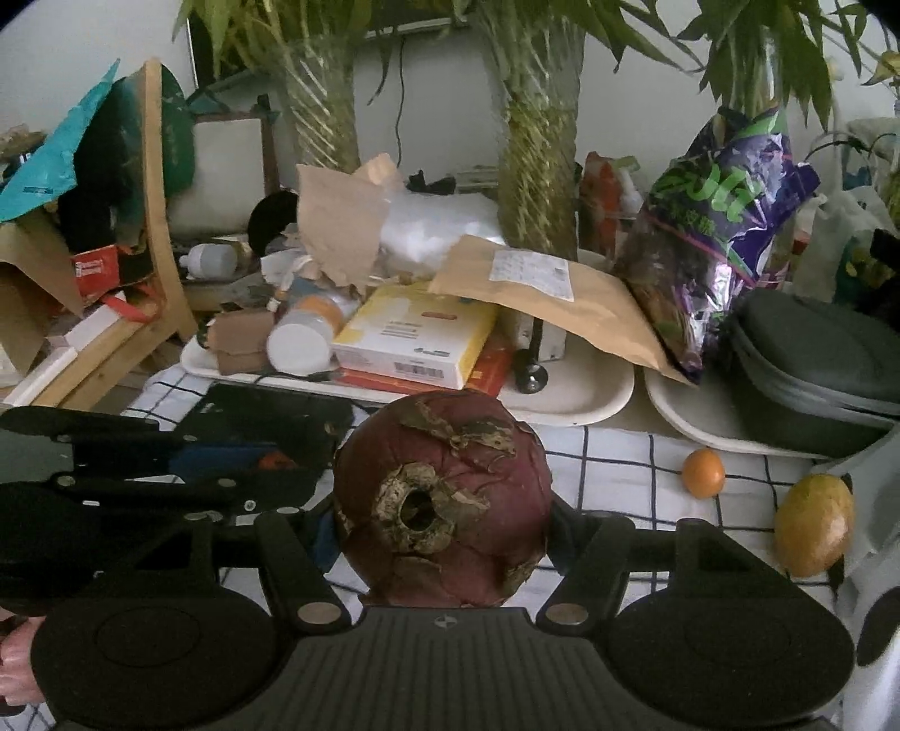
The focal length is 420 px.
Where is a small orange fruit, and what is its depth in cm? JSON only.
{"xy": [701, 470], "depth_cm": 21.4}
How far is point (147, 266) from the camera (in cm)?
63.3
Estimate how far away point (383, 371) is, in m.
0.321
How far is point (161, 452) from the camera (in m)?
0.150
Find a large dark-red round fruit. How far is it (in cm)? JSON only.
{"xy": [442, 483], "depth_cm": 9.6}
